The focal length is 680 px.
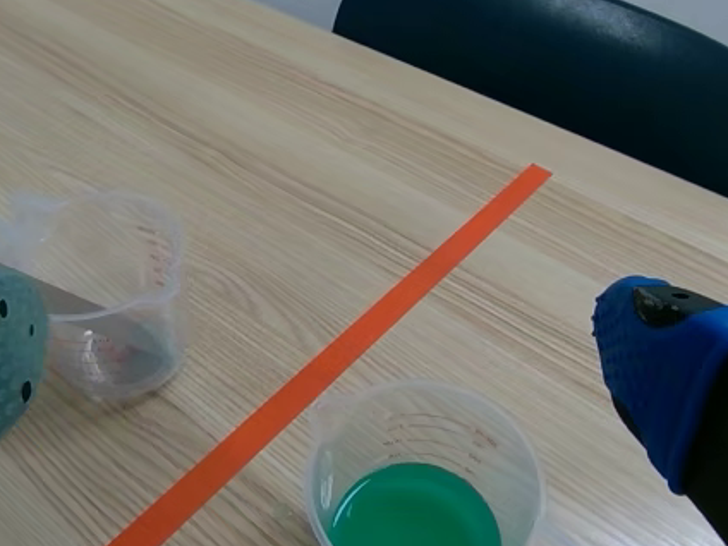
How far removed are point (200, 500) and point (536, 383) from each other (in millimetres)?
201

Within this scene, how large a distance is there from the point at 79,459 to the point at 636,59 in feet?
1.737

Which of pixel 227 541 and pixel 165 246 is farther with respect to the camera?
pixel 165 246

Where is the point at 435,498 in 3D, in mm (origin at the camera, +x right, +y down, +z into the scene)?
(33, 106, 311)

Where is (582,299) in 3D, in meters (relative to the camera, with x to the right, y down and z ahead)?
(0.146, 0.018, 0.444)

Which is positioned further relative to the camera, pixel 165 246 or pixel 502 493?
pixel 165 246

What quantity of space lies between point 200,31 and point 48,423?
1.508ft

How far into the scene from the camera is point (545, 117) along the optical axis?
2.072 feet

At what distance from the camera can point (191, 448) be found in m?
0.365

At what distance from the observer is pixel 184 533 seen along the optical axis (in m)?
0.333

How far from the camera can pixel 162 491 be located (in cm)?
34.8

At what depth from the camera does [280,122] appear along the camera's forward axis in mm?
582

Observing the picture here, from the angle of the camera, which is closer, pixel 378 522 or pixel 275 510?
pixel 378 522

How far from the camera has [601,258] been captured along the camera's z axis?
1.547ft

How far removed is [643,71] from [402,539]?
46.1 cm

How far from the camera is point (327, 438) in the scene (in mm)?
282

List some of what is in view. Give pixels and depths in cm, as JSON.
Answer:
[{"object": "cup", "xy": [424, 534], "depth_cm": 30.2}]

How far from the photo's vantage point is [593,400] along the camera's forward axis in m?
0.389
